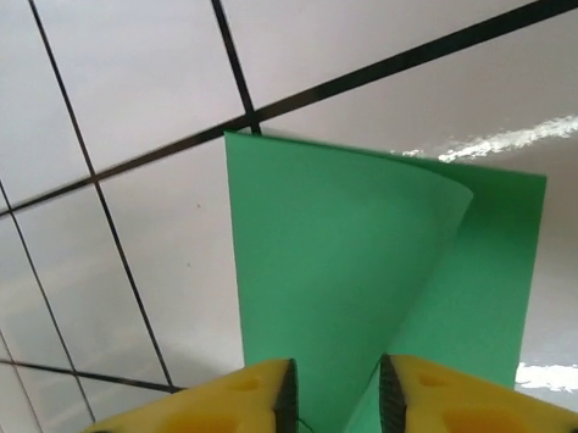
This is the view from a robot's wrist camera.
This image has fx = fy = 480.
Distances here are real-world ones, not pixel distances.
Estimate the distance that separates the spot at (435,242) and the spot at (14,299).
29.7 cm
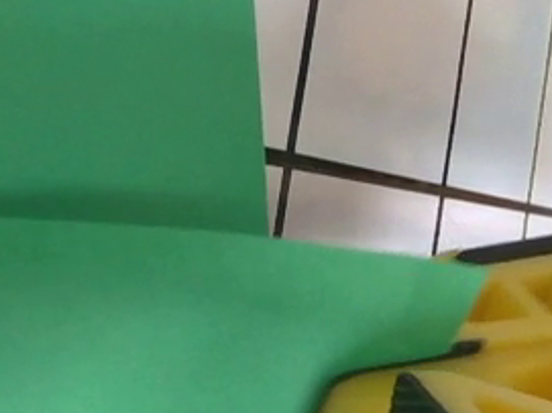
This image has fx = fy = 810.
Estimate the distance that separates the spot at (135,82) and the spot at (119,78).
0.4 cm
